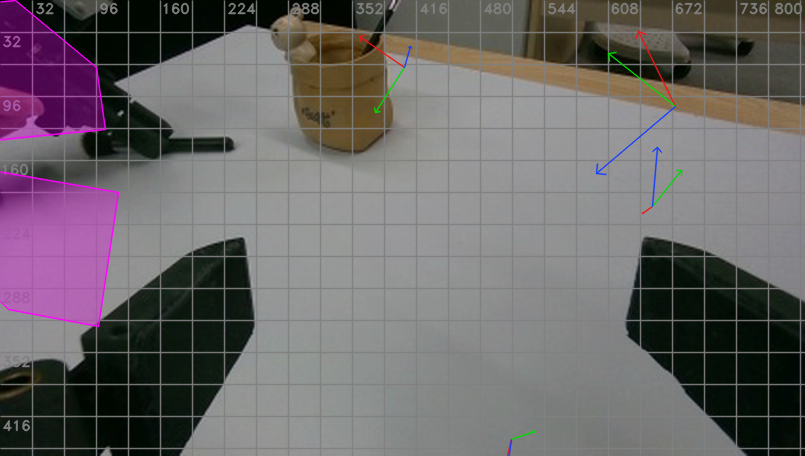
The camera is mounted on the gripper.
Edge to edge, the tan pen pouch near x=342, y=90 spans 7.5 centimetres.
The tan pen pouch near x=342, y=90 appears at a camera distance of 31.2 centimetres.
